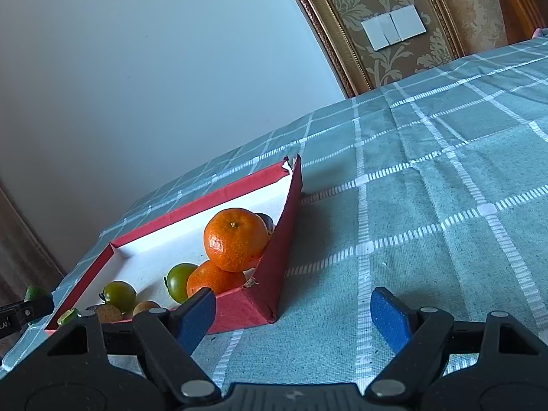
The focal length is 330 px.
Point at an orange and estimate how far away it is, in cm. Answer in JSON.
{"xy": [235, 236], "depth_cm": 20.5}
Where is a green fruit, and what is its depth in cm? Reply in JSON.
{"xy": [177, 278], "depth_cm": 24.7}
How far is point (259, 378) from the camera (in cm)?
16.5
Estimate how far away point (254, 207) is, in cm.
35.7
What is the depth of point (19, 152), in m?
0.846
